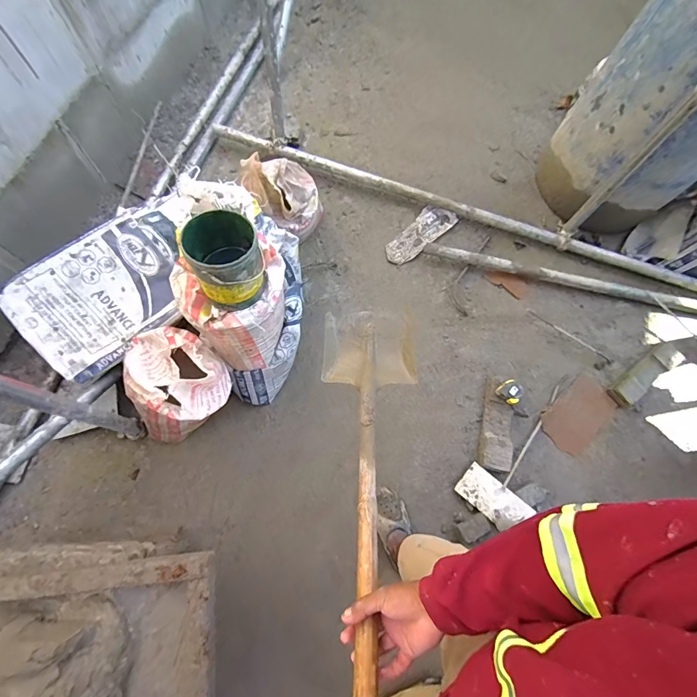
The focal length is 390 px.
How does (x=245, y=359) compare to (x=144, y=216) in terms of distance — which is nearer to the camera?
(x=245, y=359)

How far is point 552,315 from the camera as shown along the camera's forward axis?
1.595m

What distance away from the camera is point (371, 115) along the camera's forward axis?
1.891 meters

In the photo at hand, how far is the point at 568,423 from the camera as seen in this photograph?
4.868ft

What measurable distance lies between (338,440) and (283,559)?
0.426 metres

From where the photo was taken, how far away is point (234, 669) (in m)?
1.175

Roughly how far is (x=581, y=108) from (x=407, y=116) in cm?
78.3

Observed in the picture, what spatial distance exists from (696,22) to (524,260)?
2.772ft

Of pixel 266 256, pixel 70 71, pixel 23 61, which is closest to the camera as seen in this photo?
pixel 266 256

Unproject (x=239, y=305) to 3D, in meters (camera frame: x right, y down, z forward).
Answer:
(-0.287, -0.113, 1.019)

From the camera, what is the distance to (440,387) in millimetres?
1479

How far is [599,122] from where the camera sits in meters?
1.434

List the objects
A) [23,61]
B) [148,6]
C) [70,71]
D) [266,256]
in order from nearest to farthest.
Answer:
[266,256] → [23,61] → [70,71] → [148,6]

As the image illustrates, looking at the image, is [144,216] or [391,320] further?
[144,216]

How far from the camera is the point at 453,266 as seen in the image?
1.646 metres

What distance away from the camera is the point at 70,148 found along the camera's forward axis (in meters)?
1.390

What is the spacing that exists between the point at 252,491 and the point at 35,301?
0.924 m

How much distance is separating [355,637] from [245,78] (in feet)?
7.467

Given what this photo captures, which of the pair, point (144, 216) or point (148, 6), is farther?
point (148, 6)

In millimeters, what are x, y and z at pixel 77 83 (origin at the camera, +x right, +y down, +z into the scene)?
(-944, -920, 1343)

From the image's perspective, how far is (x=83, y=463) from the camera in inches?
51.06

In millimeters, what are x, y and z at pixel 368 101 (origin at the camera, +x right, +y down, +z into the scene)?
(97, -1231, 1926)

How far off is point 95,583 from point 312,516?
0.672 metres
